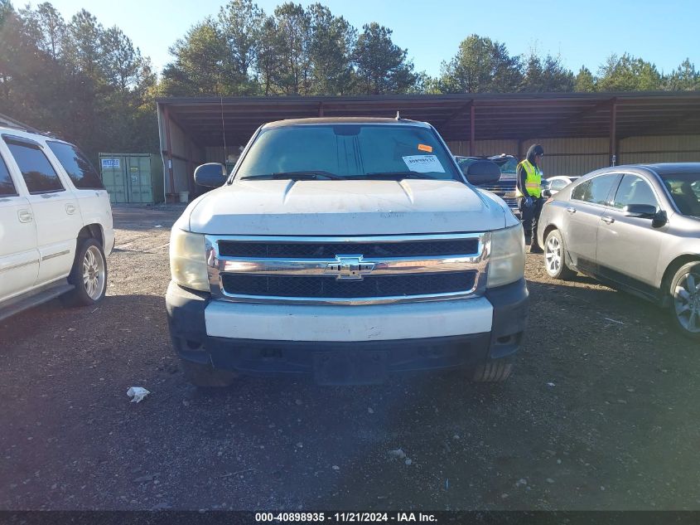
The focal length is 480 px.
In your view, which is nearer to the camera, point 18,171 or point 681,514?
point 681,514

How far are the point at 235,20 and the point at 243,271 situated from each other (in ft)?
156

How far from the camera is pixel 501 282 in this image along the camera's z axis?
2801mm

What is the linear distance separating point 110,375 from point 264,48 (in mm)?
43736

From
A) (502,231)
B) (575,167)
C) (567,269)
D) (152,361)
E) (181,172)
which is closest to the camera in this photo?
(502,231)

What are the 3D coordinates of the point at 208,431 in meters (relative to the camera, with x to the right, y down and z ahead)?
(-0.86, 1.03, 2.90)

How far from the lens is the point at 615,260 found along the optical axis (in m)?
5.30

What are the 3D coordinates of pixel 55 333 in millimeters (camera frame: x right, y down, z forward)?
(-2889, 700, 4699)

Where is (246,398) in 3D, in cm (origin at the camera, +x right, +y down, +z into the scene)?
(-72, 95, 334)

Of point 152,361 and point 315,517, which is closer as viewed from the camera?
point 315,517

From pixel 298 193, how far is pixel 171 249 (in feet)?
2.79

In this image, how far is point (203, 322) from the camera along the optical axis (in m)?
2.64

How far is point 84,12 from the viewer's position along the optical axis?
41.8 m

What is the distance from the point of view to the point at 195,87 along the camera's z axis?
38969 mm

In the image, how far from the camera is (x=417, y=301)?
268 cm

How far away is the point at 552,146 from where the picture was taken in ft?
101

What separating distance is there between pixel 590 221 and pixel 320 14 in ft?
152

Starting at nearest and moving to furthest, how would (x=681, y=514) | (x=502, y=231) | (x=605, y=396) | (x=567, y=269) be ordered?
(x=681, y=514) < (x=502, y=231) < (x=605, y=396) < (x=567, y=269)

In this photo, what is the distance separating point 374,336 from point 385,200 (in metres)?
0.84

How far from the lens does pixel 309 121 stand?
14.2ft

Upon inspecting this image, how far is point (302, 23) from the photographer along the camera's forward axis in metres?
44.2

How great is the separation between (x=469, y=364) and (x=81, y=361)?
3217 millimetres

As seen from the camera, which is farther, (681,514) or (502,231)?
(502,231)
